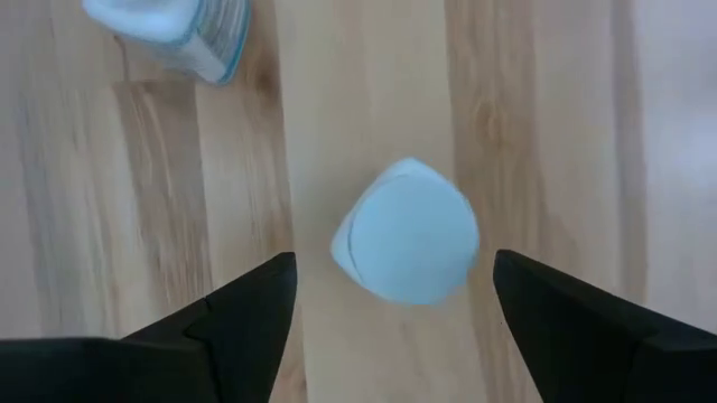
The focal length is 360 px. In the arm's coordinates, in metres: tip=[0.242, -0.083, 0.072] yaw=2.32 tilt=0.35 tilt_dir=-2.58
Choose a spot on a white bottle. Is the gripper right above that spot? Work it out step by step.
White bottle: pixel (191, 29)
Going straight down, the gripper lands at: (395, 268)
Offset right in the picture ≈ -0.069 m
Offset up in the picture ≈ 0.082 m
Picture right, in the arm's axes = (cos(yaw), sin(yaw)) = (cos(2.32), sin(2.32)) = (-0.681, 0.732)
Picture up, in the arm's axes = (-sin(yaw), cos(yaw)) = (-0.732, -0.681)
Move = offset right × picture right + offset up × picture up = -0.069 × (-0.681, 0.732) + 0.082 × (-0.732, -0.681) = (-0.013, -0.106) m
Target = tip + move = (0.242, -0.083) + (-0.013, -0.106) = (0.229, -0.189) m
Distance to move = √((-0.013)² + (-0.106)²) = 0.107 m
Lined up (within 0.02 m)? 0.107 ≥ 0.02, so no
